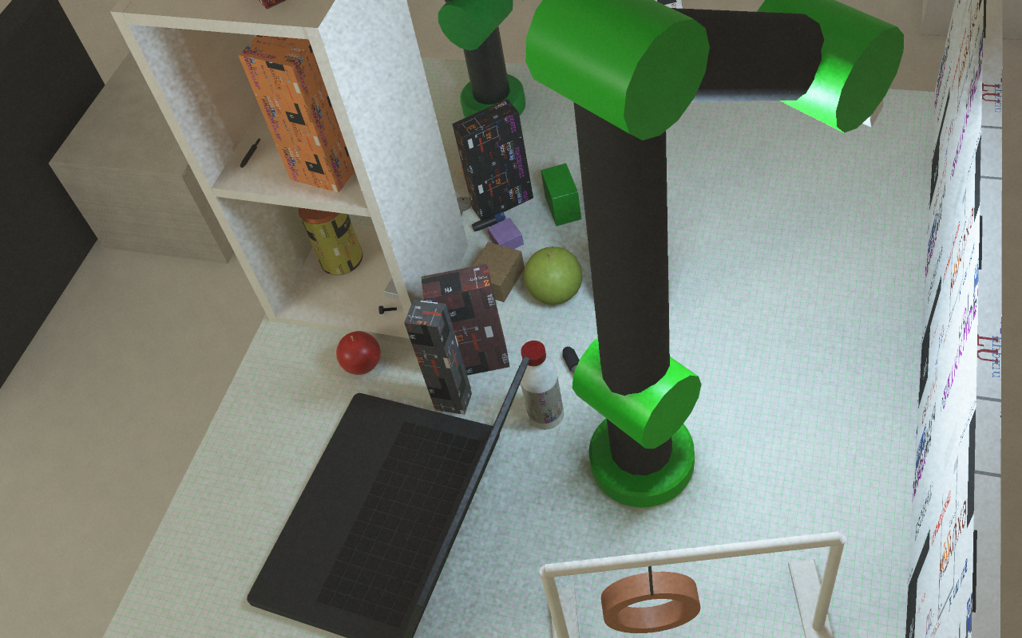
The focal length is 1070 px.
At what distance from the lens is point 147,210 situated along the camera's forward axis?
282.0 centimetres

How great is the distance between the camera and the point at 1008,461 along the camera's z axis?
2257 millimetres

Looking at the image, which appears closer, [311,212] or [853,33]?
[853,33]

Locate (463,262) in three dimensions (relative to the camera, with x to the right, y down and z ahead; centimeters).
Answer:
(-7.1, -8.5, 160.0)

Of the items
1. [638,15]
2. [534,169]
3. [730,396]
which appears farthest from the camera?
[534,169]

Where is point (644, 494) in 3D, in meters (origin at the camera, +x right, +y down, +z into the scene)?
(0.162, 0.213, 1.286)

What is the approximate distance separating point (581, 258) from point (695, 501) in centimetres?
42.8

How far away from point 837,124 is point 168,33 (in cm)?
75.6

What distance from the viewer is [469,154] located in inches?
60.41

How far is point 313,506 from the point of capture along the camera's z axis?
1363 millimetres

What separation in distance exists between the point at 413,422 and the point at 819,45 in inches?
29.23

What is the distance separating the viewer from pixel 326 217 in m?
1.503

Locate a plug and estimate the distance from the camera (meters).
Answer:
[489,222], 1.629 meters

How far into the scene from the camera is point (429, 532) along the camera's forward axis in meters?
1.317

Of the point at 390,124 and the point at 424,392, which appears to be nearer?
the point at 390,124

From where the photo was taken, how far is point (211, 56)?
1315 mm

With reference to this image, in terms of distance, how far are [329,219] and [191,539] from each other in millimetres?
471

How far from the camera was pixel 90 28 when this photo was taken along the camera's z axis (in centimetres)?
372.3
